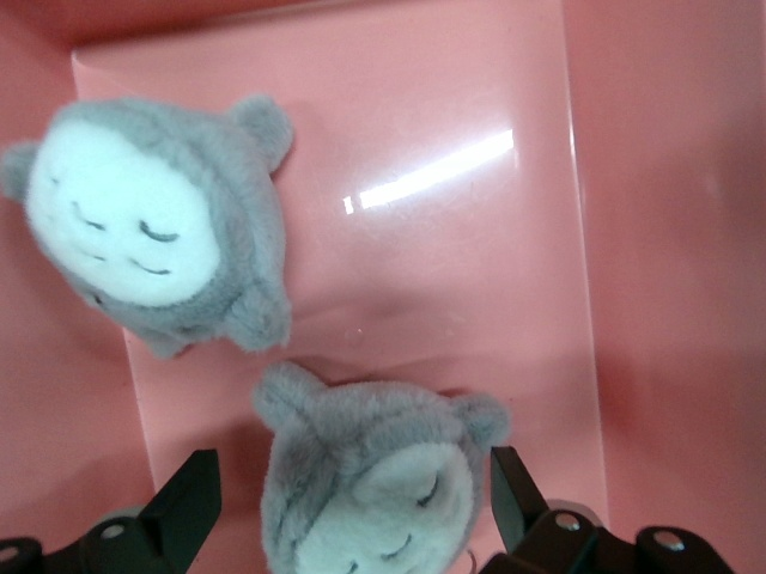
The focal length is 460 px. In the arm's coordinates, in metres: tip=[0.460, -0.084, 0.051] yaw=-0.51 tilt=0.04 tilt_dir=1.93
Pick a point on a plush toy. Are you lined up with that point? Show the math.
Plush toy: at (376, 472)
Going straight down, the gripper lands at: (355, 457)
Gap right in the image ~ 0.008 m
Gap up in the image ~ 0.001 m
Image right, in the arm's axes = (cos(yaw), sin(yaw)) = (cos(-0.51), sin(-0.51)) = (0.873, -0.488)
Image up, in the arm's axes = (-sin(yaw), cos(yaw)) = (0.488, 0.873)
Move = gap right * image right + gap up * image up = 0.008 * (0.873, -0.488) + 0.001 * (0.488, 0.873) = (0.007, -0.003) m
Target = tip + move = (0.460, -0.084) + (0.007, -0.003) = (0.467, -0.087) m
Length of the move = sqrt(0.007**2 + (-0.003)**2) = 0.008 m
Lined up (within 0.02 m)? 0.008 < 0.02, so yes
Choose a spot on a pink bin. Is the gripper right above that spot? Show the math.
Pink bin: at (576, 278)
Going straight down, the gripper lands at: (355, 457)
Gap right in the image ~ 0.096 m
Gap up in the image ~ 0.060 m
Image right, in the arm's axes = (cos(yaw), sin(yaw)) = (cos(-0.51), sin(-0.51)) = (0.873, -0.488)
Image up, in the arm's axes = (-sin(yaw), cos(yaw)) = (0.488, 0.873)
Move = gap right * image right + gap up * image up = 0.096 * (0.873, -0.488) + 0.060 * (0.488, 0.873) = (0.113, 0.006) m
Target = tip + move = (0.460, -0.084) + (0.113, 0.006) = (0.573, -0.078) m
Length of the move = sqrt(0.113**2 + 0.006**2) = 0.113 m
Lined up (within 0.02 m)? 0.113 >= 0.02, so no
